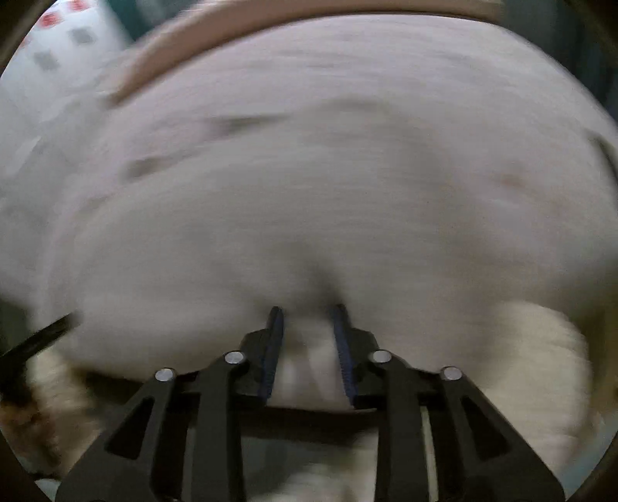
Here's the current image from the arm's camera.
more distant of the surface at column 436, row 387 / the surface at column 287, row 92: The surface at column 287, row 92
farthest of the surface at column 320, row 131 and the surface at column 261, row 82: The surface at column 261, row 82
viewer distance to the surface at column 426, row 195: 16.1 cm
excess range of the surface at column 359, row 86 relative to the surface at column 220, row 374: 17.3 cm
